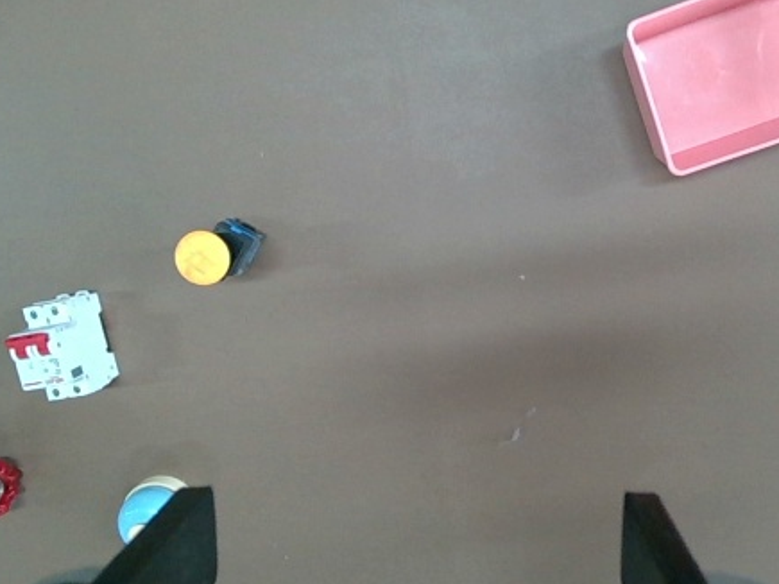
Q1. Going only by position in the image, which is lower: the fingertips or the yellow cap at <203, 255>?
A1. The fingertips.

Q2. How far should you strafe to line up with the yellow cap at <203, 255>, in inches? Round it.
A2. 7 inches to the left.

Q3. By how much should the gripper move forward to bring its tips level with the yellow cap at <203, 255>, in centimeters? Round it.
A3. 33 centimeters.

